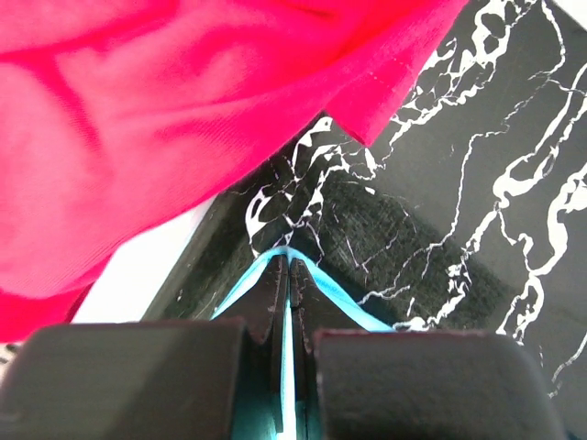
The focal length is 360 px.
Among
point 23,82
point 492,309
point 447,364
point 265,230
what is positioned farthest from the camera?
point 492,309

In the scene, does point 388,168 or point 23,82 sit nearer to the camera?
point 23,82

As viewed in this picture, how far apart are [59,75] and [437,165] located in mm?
182

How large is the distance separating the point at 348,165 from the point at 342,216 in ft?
0.095

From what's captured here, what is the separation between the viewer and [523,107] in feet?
0.681

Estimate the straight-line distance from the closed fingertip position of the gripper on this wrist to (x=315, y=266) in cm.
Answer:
4.6

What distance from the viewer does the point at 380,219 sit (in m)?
0.205

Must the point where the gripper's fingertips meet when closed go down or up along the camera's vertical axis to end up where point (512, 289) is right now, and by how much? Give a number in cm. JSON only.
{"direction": "down", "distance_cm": 2.1}

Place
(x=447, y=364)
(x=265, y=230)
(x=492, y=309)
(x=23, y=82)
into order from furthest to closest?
(x=492, y=309) → (x=265, y=230) → (x=23, y=82) → (x=447, y=364)

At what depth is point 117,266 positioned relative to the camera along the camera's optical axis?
179 millimetres

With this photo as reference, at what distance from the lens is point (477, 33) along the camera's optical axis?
0.656 ft

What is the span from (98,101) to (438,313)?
204mm

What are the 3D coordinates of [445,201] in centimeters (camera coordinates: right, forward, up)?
(8.8, 20.8, 1.3)

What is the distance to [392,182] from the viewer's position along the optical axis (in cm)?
20.3

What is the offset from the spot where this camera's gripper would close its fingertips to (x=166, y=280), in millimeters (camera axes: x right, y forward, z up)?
(-68, 45, -11)

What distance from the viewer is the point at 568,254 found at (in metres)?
0.221

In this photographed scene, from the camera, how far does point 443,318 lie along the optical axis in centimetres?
21.6

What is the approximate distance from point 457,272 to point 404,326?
0.046 meters

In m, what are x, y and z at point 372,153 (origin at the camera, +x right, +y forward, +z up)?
(0.044, 0.200, 0.039)

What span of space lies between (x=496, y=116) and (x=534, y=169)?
1.57 inches

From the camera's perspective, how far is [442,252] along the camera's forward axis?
0.212 meters

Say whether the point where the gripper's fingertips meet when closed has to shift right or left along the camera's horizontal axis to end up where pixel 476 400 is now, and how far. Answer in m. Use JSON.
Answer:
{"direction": "right", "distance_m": 0.017}

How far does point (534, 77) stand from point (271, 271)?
0.648 feet

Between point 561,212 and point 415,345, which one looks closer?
point 415,345

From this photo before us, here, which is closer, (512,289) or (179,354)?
(179,354)

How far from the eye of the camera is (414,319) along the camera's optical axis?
0.701ft

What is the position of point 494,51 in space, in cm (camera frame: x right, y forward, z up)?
(11.4, 20.2, 9.8)
